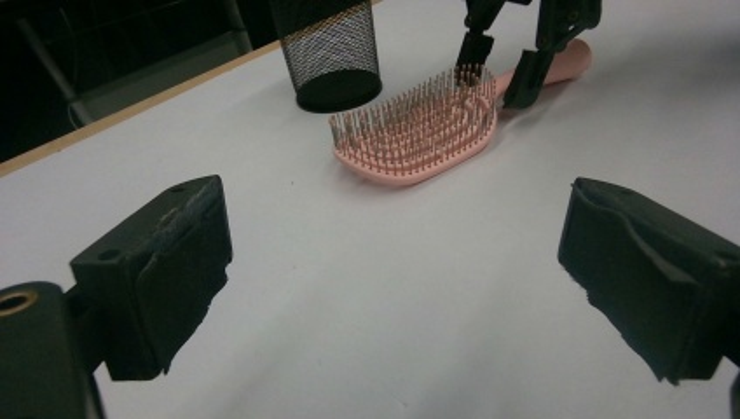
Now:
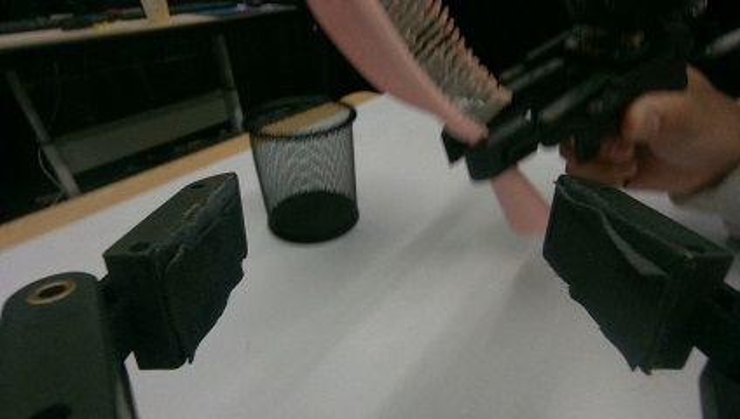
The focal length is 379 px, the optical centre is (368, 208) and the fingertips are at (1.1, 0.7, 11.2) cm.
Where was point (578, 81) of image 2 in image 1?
out of view
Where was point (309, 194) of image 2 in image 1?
[334, 73]
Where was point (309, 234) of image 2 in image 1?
[334, 104]
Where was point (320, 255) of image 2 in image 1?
[343, 122]
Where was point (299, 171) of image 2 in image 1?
[324, 57]
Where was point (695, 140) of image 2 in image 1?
out of view
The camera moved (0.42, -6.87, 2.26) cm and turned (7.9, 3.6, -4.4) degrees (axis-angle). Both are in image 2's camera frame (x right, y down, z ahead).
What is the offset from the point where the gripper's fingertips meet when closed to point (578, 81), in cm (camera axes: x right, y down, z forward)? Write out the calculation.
Same point in image 1: out of view, so can't triangulate
Depth by eye: about 22.5 cm
Right of the camera = (x - centre x) * depth / focal length = (578 - 368) * 22.5 / 379 = 12.5 cm
Down from the camera = (y - centre y) * depth / focal length = (81 - 208) * 22.5 / 379 = -7.5 cm
From the fingertips = (right, down, depth) - fingertips = (12.5, -7.5, 22.5) - (1.1, 0.7, 11.2) = (11.4, -8.2, 11.3) cm
Between the fingers? no
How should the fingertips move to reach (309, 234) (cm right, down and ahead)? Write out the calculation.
Same point in image 1: (334, 104)
Lens distortion: small
Corrected for the turn = (334, 104) rotated by (-7.9, -3.6, 4.4) degrees = (317, 155)
Disparity in y = 155 - 234 = -79 px
Pixels from centre = 155 - 208 = -53 px
Depth = (focal length * move down - pixels from centre * move ahead) / disparity = (379 * (-6.87) - (-53) * 2.26) / (-79) = (-2603.73 - (-119.78)) / (-79) = -2483.95 / (-79) = 31.4 cm
Right of the camera = (x - centre x) * depth / focal length = (309 - 368) * 31.4 / 379 = -4.9 cm
Down from the camera = (y - centre y) * depth / focal length = (234 - 208) * 31.4 / 379 = 2.2 cm
From the fingertips = (right, down, depth) - fingertips = (-4.9, 2.2, 31.4) - (1.1, 0.7, 11.2) = (-6.0, 1.5, 20.2) cm
Between the fingers? no
